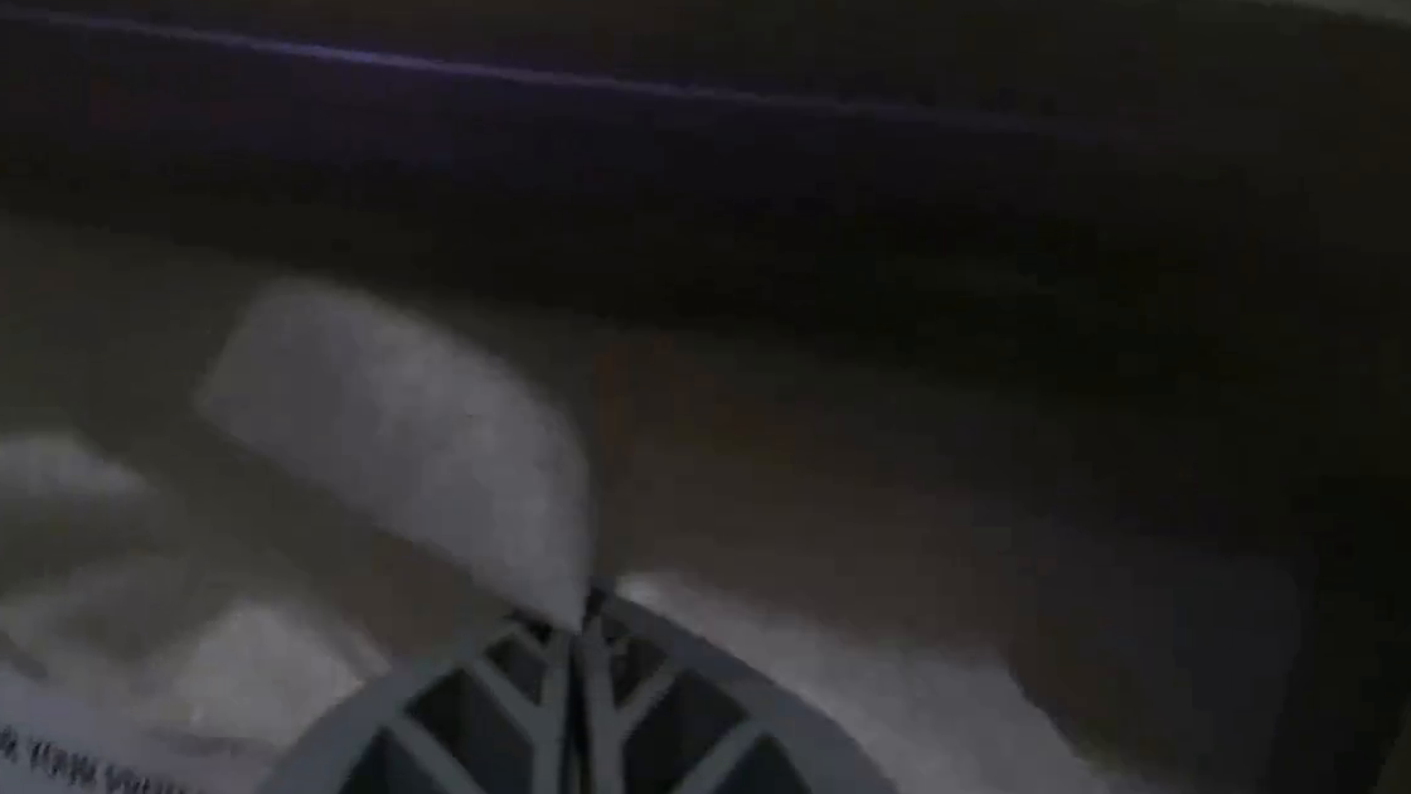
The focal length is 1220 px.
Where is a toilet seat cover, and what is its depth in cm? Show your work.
Position in the image: (410, 422)
Opposite edges: (232, 328), (593, 531)
Apparent size = sqrt((593 - 232)^2 + (531 - 328)^2) = 414 px
True size: about 4.4 cm
Depth = focal length * true size / apparent size = 1220 * 4.4 / 414 = 13.0 cm
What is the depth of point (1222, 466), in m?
0.12
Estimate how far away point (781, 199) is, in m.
0.09
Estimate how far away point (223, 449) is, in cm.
13.0
